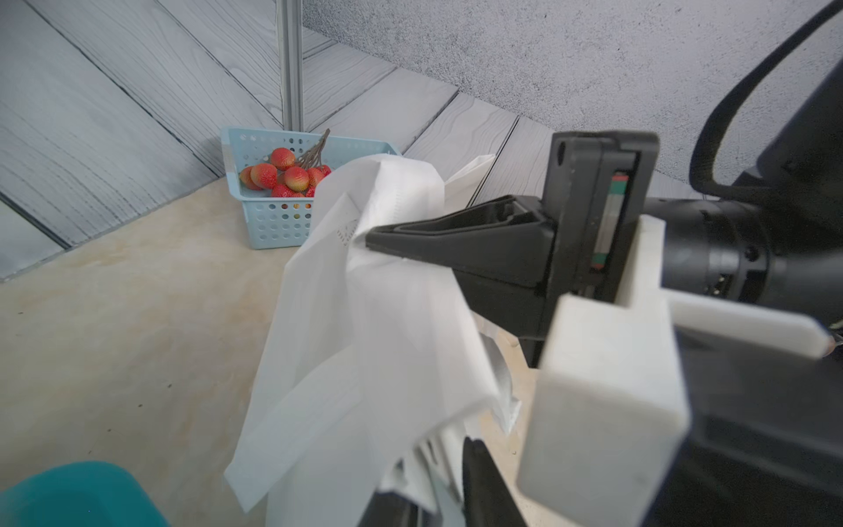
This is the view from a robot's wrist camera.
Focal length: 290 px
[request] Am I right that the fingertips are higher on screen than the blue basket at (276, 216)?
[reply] No.
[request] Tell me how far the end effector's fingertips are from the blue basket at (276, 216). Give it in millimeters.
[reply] Right now, the blue basket at (276, 216) is 384 millimeters from the gripper tips.
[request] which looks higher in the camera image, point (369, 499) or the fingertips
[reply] In the camera image, the fingertips appear higher than point (369, 499).
